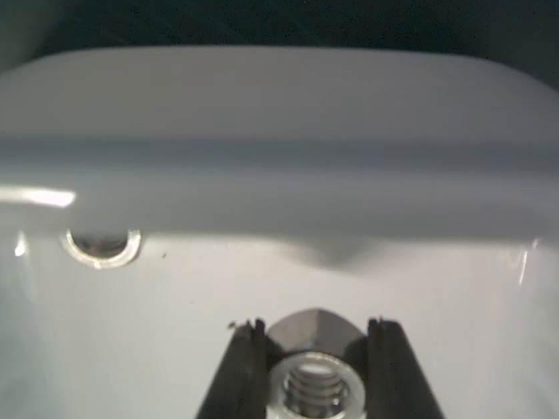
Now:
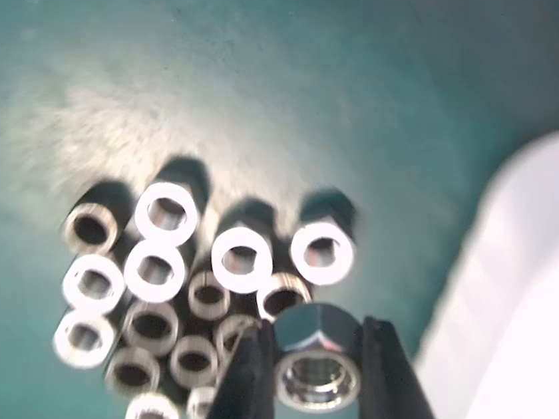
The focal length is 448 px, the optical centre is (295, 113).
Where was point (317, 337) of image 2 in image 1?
moved
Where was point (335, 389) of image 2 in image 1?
moved
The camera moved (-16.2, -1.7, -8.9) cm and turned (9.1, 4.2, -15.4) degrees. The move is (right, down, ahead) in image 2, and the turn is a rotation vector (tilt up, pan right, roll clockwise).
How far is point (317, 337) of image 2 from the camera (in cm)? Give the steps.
Match in image 1: it moved, so can't triangulate
Estimated depth ≈ 8.2 cm
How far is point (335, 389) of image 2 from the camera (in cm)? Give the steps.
Match in image 1: it moved, so can't triangulate
Estimated depth ≈ 8.5 cm
